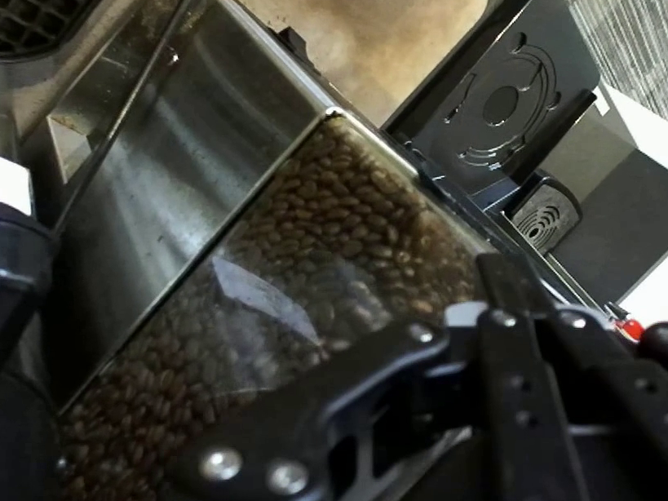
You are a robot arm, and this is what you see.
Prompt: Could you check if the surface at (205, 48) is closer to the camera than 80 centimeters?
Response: Yes

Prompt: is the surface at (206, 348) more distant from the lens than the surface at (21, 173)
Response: No

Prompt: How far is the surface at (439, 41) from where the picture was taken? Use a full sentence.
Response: The camera sees the surface at (439, 41) at a depth of 59 centimeters.

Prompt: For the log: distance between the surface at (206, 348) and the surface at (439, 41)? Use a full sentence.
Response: From the surface at (206, 348) to the surface at (439, 41) it is 45 centimeters.

